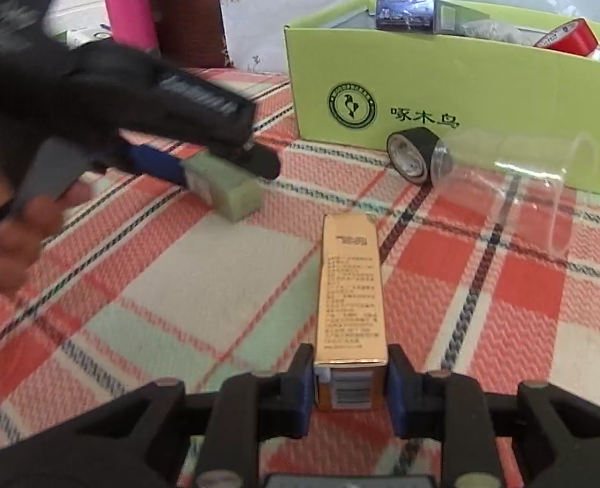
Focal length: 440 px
Query: Work out how far the spot at [2, 190] is from the long golden carton at [350, 280].
Result: around 145mm
Query: What's the distance from my viewpoint to the long golden carton at [350, 280]?
Result: around 146mm
Query: Ranking the lime-green storage box at [495, 102] and the spot at [2, 190] by distance from the camera, which comes out farther?
Result: the lime-green storage box at [495, 102]
Query: how far is the black tape roll at [409, 152] from the lime-green storage box at [495, 102] in real life
Result: around 62mm
